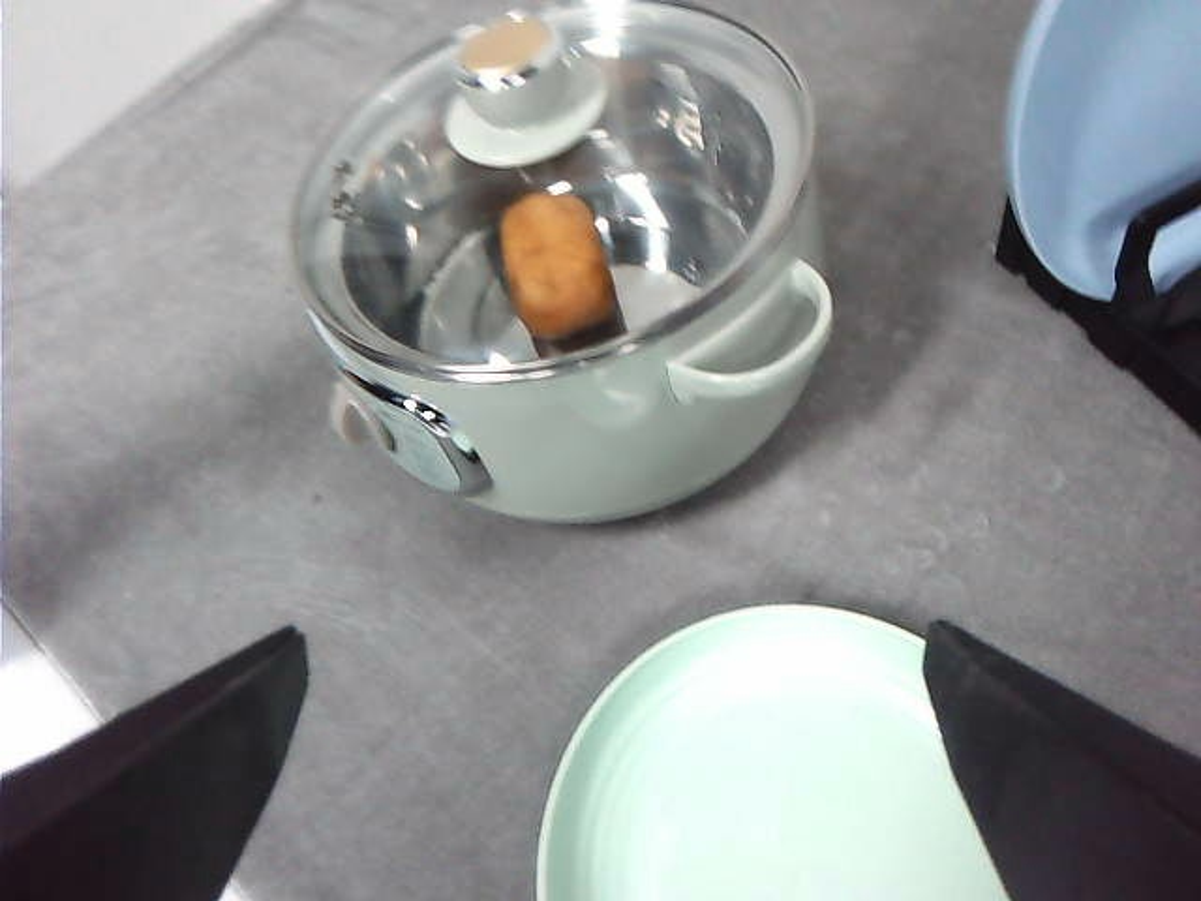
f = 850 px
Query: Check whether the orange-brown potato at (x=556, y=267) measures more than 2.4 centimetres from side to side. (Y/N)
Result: Y
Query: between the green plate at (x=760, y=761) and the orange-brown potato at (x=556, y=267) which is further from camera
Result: orange-brown potato
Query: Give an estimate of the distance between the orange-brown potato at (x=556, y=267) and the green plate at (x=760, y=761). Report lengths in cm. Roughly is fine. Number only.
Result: 24
